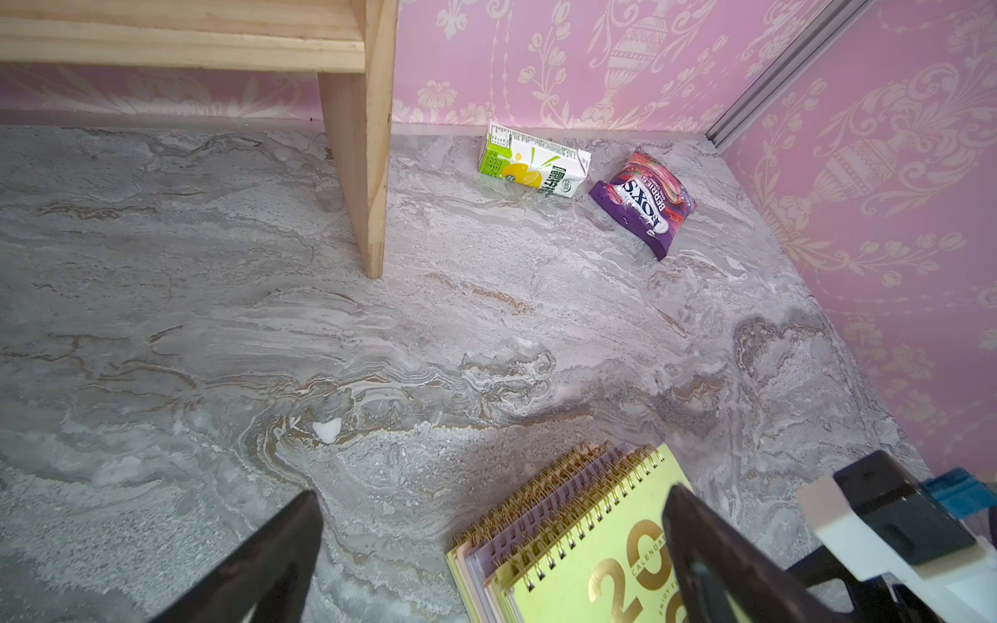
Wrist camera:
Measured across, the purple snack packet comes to 11.4 cm.
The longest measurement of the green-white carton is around 13.3 cm.
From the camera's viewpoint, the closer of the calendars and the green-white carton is the calendars.
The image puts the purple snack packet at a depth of 47.6 cm.
